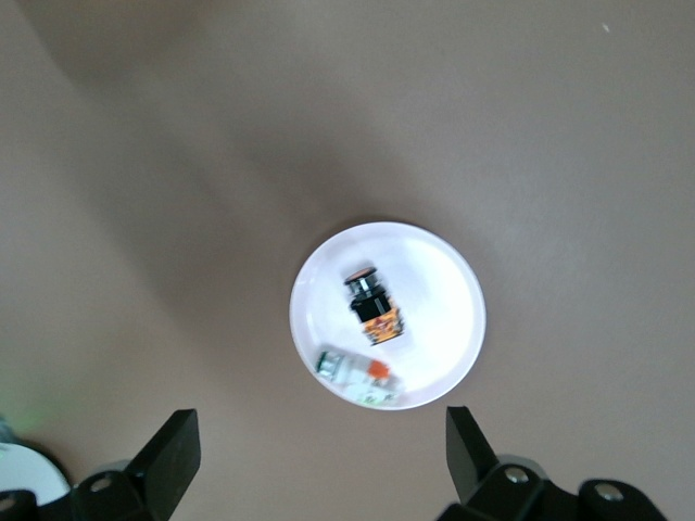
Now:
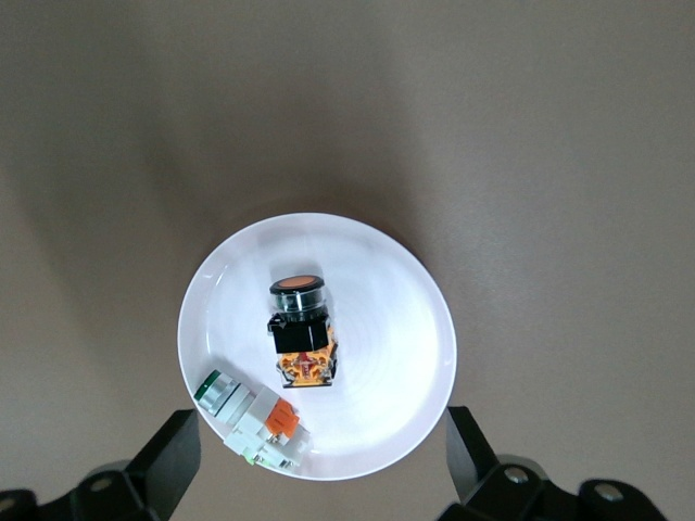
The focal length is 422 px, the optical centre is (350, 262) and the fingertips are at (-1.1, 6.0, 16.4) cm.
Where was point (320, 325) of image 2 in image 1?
[382, 297]
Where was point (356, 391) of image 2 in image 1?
[422, 337]
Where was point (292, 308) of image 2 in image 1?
[360, 290]
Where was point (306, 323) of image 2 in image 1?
[373, 298]
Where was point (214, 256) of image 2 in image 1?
[301, 275]
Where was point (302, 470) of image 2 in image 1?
[401, 402]
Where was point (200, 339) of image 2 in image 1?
[309, 333]
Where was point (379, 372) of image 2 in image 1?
[434, 319]
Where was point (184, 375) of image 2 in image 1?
[304, 360]
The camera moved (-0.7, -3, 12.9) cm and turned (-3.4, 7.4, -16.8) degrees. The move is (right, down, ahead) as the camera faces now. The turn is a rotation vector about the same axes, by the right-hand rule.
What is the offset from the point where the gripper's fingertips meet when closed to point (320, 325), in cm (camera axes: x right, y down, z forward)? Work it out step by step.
Match in image 1: (382, 297)
Lens distortion: small
Without the rotation = (382, 297) rotated by (3.4, -7.4, 16.8) degrees = (320, 272)
Disparity in y = 272 - 325 = -53 px
Pixels from centre = 272 - 262 = 10 px
Depth = (focal length × move down - pixels from centre × move ahead) / disparity = (422 × (-3) - 10 × 12.9) / (-53) = (-1266 - 129) / (-53) = -1395 / (-53) = 26.3 cm
Right of the camera = (x - centre x) × depth / focal length = (320 - 350) × 26.3 / 422 = -1.9 cm
Down from the camera = (y - centre y) × depth / focal length = (325 - 262) × 26.3 / 422 = 3.9 cm
Offset = (right, down, depth) - fingertips = (-1.9, 3.9, 26.3) - (-1.1, 6.0, 16.4) = (-0.8, -2.1, 9.9) cm
Is that point where the fingertips would close? no
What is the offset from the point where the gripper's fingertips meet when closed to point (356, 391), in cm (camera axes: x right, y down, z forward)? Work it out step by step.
Match in image 1: (422, 337)
Lens distortion: small
Without the rotation = (422, 337) rotated by (3.4, -7.4, 16.8) degrees = (347, 320)
Disparity in y = 320 - 391 = -71 px
Pixels from centre = 320 - 262 = 58 px
Depth = (focal length × move down - pixels from centre × move ahead) / disparity = (422 × (-3) - 58 × 12.9) / (-71) = (-1266 - 748.2) / (-71) = -2014.2 / (-71) = 28.4 cm
Right of the camera = (x - centre x) × depth / focal length = (356 - 350) × 28.4 / 422 = 0.4 cm
Down from the camera = (y - centre y) × depth / focal length = (391 - 262) × 28.4 / 422 = 8.7 cm
Offset = (right, down, depth) - fingertips = (0.4, 8.7, 28.4) - (-1.1, 6.0, 16.4) = (1.5, 2.7, 12.0) cm
Is that point where the fingertips would close? no
